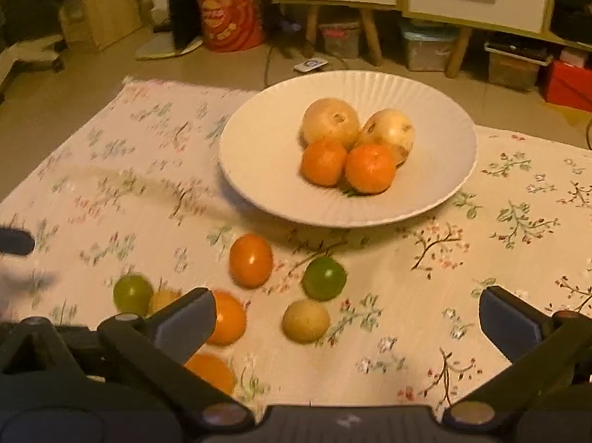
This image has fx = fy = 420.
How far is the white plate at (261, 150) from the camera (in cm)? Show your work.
True size ≈ 20.3 cm
Edges: (219, 149), (476, 149)
Apparent size = 476 - 219 = 257 px
Depth = focal length * true size / apparent size = 420 * 20.3 / 257 = 33.2 cm
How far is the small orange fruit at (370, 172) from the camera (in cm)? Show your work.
True size ≈ 3.8 cm
Edges: (370, 143), (370, 194)
Apparent size = 194 - 143 = 51 px
Depth = focal length * true size / apparent size = 420 * 3.8 / 51 = 31.3 cm
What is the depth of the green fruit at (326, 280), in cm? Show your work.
True size ≈ 2.6 cm
Edges: (305, 270), (342, 288)
Apparent size = sqrt((342 - 305)^2 + (288 - 270)^2) = 41 px
Depth = focal length * true size / apparent size = 420 * 2.6 / 41 = 26.6 cm
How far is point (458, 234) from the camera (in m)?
0.301
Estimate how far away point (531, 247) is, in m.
0.288
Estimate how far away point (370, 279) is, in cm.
27.4
